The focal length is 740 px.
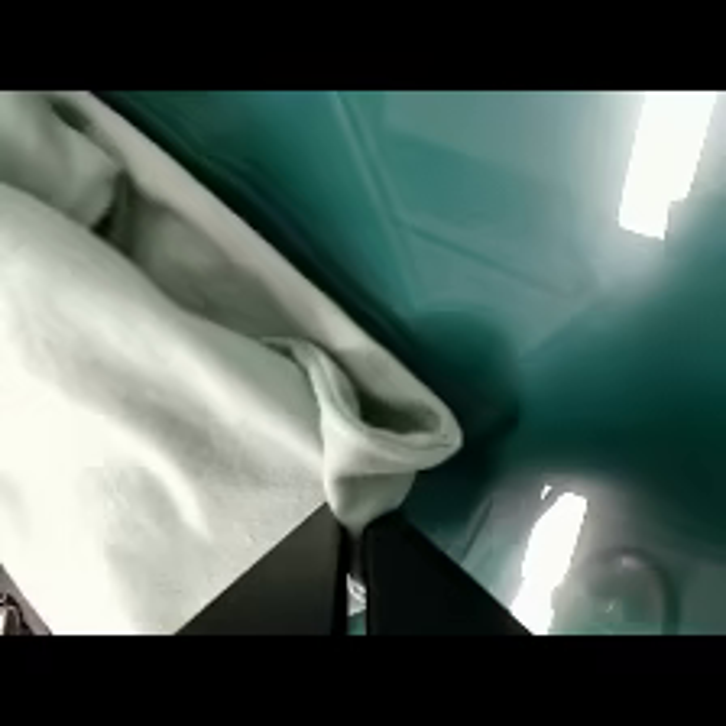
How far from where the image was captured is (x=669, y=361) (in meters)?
0.13

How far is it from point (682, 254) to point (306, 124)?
81 millimetres

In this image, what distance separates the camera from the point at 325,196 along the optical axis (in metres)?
0.17

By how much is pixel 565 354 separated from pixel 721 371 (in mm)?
27

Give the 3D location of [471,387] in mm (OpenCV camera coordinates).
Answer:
(34, -4, 162)

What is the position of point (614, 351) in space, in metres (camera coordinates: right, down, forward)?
(0.054, -0.009, 0.136)

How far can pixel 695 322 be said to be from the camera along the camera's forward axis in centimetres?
12.3

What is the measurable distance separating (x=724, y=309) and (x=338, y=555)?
3.01 inches

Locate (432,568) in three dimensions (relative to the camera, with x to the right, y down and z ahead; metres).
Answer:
(0.020, 0.028, 0.123)

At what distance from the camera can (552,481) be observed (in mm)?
159

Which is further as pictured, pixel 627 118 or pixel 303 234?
pixel 303 234

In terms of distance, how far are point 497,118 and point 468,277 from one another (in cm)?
3.2

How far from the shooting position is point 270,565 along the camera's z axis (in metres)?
0.13

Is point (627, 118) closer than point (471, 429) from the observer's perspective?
Yes

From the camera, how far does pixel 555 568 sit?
170 mm

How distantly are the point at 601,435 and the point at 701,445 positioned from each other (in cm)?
1.8

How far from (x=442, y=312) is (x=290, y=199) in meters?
0.05

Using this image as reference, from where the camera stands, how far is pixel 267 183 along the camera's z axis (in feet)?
0.57

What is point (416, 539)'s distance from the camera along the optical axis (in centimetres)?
13.6

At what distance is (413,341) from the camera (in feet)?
0.55
